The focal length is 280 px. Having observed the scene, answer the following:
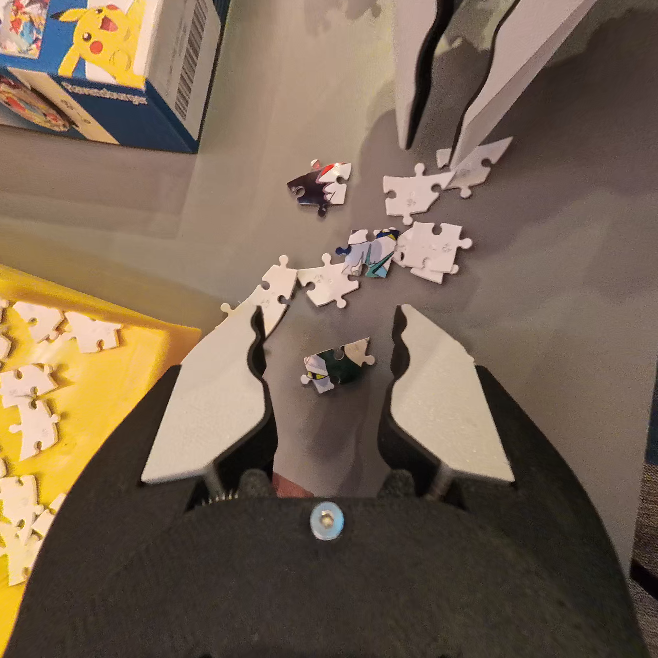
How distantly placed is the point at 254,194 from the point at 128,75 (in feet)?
0.242

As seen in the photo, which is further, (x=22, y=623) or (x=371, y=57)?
(x=371, y=57)

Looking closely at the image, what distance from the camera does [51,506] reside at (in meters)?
0.171

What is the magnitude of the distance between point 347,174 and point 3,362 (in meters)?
0.251

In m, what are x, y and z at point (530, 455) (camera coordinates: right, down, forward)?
(0.046, 0.029, 0.063)

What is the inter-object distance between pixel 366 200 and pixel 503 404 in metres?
0.137

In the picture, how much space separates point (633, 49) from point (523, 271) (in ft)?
0.461

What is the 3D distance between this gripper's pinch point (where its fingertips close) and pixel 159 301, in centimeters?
11.4

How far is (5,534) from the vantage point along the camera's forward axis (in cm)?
17.3

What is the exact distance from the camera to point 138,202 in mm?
180

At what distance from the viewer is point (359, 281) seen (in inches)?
6.56

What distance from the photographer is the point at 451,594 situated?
1.61 inches

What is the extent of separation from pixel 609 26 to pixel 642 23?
0.017m

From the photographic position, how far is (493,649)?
0.036m

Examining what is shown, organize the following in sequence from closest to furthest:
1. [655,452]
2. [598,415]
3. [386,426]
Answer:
[386,426] → [598,415] → [655,452]

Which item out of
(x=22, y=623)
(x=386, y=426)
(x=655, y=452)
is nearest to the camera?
(x=22, y=623)

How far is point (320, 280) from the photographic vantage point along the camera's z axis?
0.546 ft

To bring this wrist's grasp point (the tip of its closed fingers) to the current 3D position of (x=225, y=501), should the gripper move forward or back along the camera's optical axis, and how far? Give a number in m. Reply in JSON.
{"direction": "back", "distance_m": 0.091}

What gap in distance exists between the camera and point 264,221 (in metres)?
0.173

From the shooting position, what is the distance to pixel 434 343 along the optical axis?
9.8cm

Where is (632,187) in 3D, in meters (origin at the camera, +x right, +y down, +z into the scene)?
(0.170, -0.079, 0.155)

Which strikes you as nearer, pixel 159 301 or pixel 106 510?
pixel 106 510

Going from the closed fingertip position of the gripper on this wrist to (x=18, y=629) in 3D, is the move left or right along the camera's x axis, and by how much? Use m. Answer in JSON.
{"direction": "left", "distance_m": 0.046}

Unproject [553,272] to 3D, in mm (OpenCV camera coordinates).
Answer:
(128, -32, 157)

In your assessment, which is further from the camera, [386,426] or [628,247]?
[628,247]

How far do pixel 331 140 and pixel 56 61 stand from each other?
0.453 ft

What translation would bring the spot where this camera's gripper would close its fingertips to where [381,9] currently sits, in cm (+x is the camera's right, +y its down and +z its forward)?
(3.2, -18.7, 2.8)
